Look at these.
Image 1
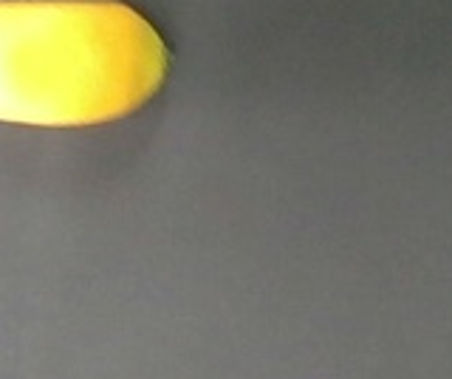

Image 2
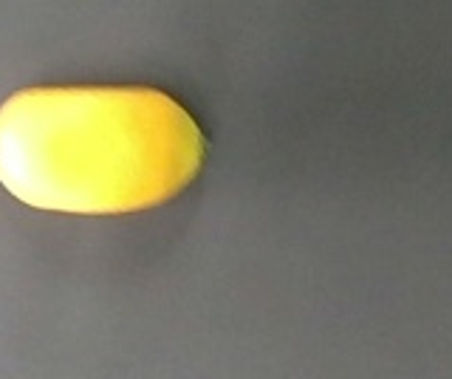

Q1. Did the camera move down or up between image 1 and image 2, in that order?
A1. up

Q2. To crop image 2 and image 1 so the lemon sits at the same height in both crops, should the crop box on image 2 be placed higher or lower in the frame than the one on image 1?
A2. lower

